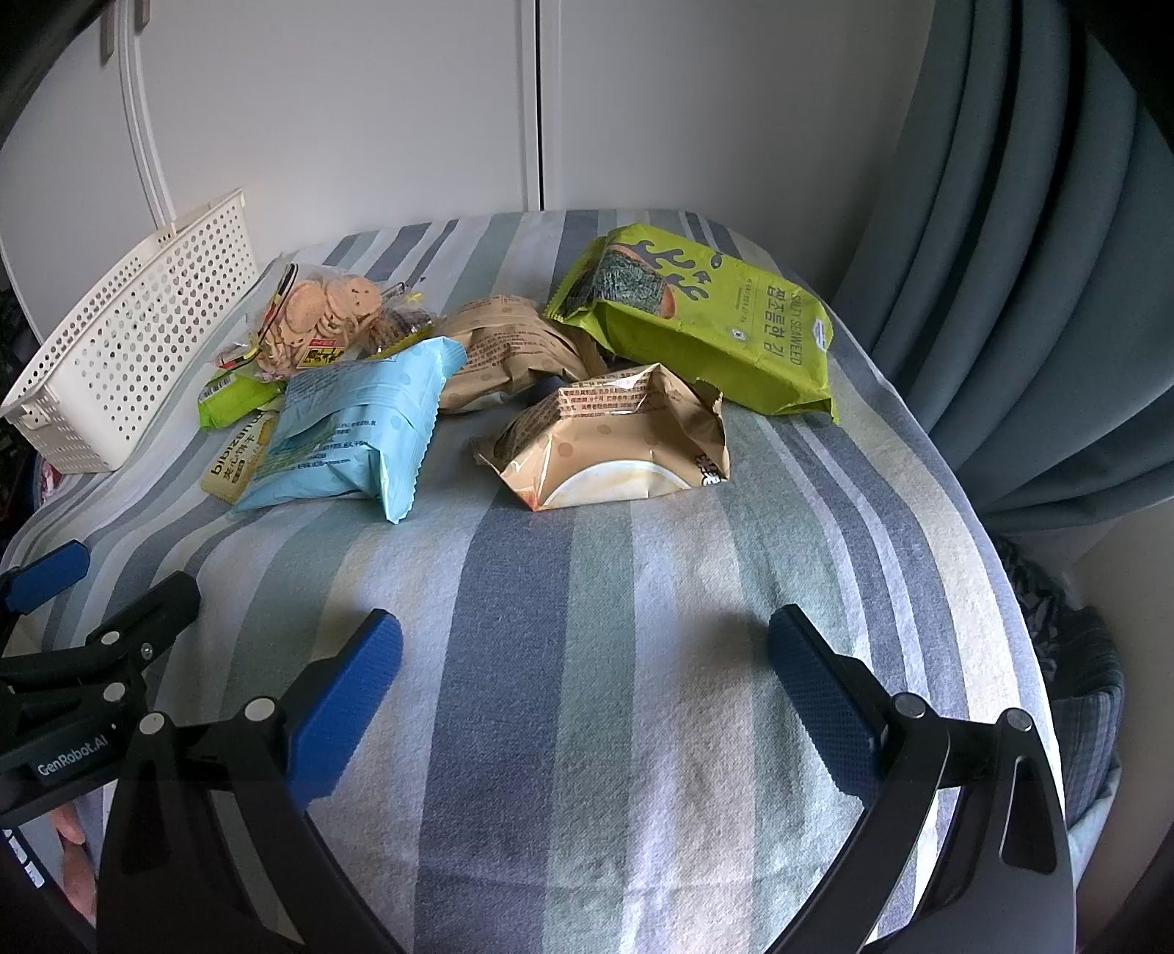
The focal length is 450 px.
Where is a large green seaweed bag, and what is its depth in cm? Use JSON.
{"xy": [705, 323], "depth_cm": 19.2}
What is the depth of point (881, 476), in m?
0.166
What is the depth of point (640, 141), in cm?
32.7
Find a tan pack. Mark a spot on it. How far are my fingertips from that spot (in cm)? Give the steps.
Where the fingertips would meet: pixel (589, 608), depth ≈ 12.9 cm
Tan pack: pixel (610, 445), depth ≈ 15.8 cm
Ahead = object depth - fingertip depth = 15.8 - 12.9 = 2.9 cm
Right of the fingertips ≈ 0.7 cm
Down from the fingertips ≈ -5.0 cm
Total distance = √(ahead² + right² + down²) = √(2.9² + 0.7² + (-5.0)²) = 5.8 cm
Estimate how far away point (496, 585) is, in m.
0.129
